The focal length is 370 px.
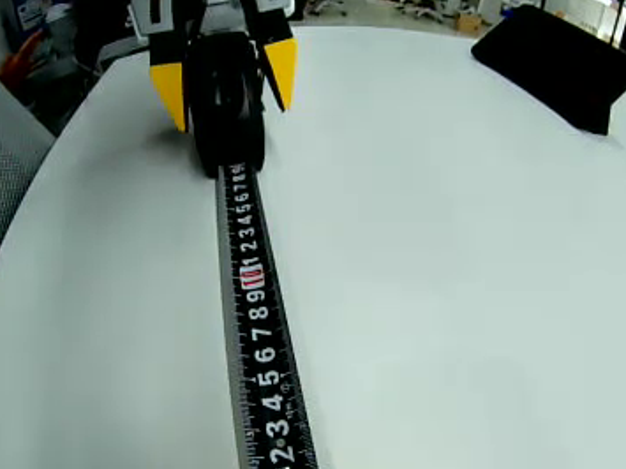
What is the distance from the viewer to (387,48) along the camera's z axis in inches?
17.31

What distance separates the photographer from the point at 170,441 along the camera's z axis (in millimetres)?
121

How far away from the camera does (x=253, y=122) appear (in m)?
0.228

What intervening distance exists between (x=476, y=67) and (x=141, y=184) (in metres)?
0.423

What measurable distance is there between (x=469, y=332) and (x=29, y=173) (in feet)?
1.283

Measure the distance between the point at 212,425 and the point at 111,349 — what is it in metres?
0.063

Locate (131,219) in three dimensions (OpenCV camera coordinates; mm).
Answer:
(-113, -13, 215)

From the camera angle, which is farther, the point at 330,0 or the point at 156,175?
the point at 330,0

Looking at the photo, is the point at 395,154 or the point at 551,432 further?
the point at 395,154

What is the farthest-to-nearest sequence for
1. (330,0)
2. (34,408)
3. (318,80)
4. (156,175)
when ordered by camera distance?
1. (330,0)
2. (318,80)
3. (156,175)
4. (34,408)

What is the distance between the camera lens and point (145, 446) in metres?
0.118

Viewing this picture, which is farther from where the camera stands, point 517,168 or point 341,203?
point 517,168

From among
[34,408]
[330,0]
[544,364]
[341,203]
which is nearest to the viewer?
[34,408]

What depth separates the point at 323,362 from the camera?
14.7 centimetres

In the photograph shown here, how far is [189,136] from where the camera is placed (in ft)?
0.940

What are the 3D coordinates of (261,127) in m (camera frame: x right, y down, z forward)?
(-0.032, -0.070, 0.235)

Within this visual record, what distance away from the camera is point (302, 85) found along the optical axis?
1.091 ft

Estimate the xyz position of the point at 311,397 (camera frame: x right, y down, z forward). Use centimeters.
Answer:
(0.0, 6.4, 13.6)

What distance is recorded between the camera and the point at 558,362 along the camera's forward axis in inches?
5.84

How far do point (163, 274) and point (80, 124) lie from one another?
266 mm

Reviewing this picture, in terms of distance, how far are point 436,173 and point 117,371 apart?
8.75 inches

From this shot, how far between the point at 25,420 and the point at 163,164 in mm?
195

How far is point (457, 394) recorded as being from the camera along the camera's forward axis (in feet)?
0.453
